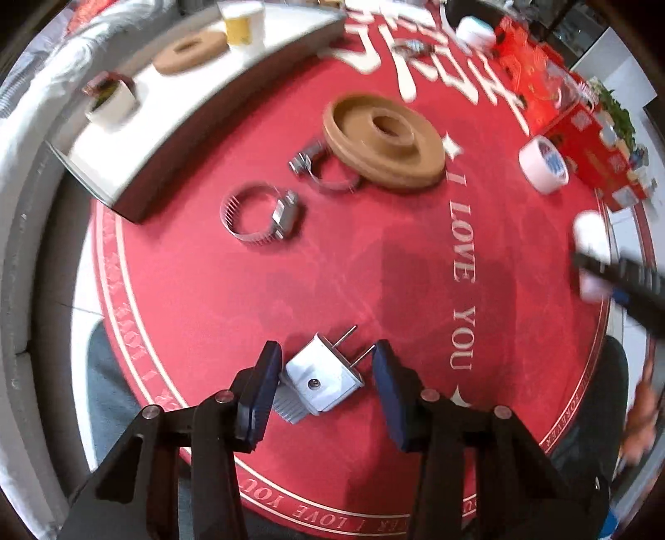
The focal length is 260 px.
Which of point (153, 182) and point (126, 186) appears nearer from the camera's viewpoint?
point (126, 186)

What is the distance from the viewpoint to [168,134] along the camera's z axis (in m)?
0.114

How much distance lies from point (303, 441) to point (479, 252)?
16.7 centimetres

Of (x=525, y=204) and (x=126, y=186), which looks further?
(x=525, y=204)

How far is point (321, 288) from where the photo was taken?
0.142m

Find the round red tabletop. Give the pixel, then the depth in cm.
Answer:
(374,270), 14.5 cm

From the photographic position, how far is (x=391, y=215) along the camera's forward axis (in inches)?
5.97

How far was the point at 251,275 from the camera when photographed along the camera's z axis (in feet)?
0.458

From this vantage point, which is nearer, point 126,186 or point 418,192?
point 126,186

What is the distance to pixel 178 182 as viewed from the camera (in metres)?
0.144

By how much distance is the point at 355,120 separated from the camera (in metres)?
0.144

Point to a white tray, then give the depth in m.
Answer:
[125, 166], 0.140 m

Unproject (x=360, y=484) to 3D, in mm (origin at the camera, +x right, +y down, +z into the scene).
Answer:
(22, 128, 125)

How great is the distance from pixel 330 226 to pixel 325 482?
6.25 inches

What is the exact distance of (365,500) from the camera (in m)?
0.123

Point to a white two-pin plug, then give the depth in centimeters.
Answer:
(320, 374), 10.4 centimeters

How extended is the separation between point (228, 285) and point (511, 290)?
19.1cm

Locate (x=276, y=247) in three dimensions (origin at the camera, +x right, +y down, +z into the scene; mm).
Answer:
(-29, -21, 143)

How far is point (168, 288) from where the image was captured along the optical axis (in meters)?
0.134

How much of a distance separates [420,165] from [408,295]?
3.32 inches

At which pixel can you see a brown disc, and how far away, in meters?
(382,141), 0.135 meters
